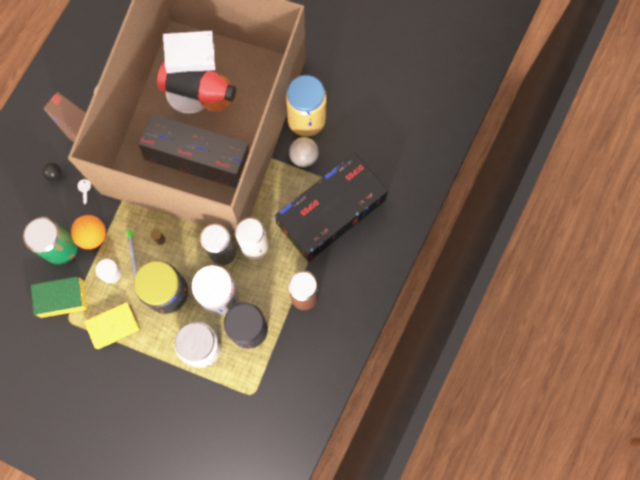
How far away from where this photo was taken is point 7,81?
8.608 ft

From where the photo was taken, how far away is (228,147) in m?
1.562

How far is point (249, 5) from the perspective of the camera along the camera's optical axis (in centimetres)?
152.3

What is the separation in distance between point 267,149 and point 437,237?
1.079 metres

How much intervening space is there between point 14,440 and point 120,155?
0.582m

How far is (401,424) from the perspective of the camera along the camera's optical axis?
3.910 ft

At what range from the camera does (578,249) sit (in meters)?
2.509

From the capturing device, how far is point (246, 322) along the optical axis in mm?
1450

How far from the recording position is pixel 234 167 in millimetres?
1548

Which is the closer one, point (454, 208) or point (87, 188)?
point (87, 188)

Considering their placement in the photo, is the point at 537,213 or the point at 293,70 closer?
the point at 293,70

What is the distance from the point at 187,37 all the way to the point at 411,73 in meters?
0.470

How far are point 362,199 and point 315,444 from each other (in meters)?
0.468

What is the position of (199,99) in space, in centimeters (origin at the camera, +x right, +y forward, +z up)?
(-22.8, 153.1, 26.5)

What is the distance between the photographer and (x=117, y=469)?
1.500 m

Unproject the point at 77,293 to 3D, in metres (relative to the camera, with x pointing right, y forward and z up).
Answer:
(-0.458, 1.531, -0.101)

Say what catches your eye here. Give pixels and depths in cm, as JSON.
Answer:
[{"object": "cylinder", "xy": [108, 271], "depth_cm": 154.1}, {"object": "sponge", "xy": [112, 325], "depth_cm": 153.4}]

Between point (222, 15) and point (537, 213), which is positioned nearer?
point (222, 15)
